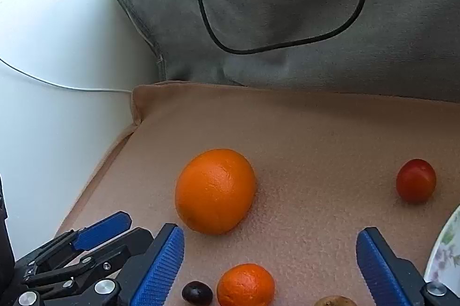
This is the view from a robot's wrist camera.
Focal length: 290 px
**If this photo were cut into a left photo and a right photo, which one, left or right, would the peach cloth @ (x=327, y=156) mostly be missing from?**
Left

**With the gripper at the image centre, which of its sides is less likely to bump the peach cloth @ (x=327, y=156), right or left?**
Left

